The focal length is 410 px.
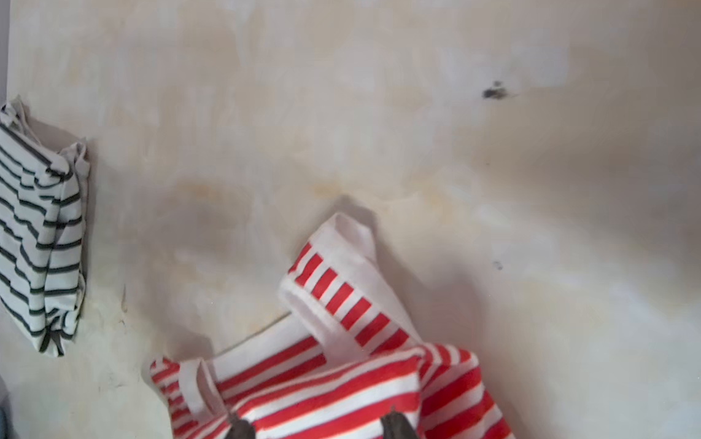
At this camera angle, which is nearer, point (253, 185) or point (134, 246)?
point (253, 185)

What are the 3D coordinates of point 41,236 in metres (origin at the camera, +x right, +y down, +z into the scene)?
(-0.249, 0.013, 0.315)

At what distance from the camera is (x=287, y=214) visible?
213mm

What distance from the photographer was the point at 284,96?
21.0 centimetres

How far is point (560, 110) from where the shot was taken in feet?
0.47

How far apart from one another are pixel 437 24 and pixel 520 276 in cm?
9.6

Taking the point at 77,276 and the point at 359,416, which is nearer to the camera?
the point at 359,416

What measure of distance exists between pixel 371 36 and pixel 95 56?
0.26m

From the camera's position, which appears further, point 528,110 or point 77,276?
point 77,276

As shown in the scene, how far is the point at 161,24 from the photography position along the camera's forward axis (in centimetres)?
26.7

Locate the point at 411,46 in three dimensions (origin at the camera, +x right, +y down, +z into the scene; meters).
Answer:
(0.025, -0.067, 0.172)

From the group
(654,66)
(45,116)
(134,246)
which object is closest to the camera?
(654,66)

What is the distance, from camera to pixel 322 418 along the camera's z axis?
0.15 meters

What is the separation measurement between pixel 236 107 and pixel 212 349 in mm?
138

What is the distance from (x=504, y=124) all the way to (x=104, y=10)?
1.052 feet

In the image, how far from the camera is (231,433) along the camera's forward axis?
8.6 cm

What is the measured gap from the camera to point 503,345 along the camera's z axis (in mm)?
159

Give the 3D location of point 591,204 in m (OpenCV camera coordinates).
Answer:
(0.078, -0.005, 0.141)

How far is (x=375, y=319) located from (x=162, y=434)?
0.688 feet

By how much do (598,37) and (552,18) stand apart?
16 millimetres

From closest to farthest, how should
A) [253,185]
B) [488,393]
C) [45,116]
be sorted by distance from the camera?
[488,393], [253,185], [45,116]

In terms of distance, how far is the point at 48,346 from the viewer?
0.34 meters

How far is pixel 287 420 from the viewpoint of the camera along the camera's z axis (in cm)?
16.0
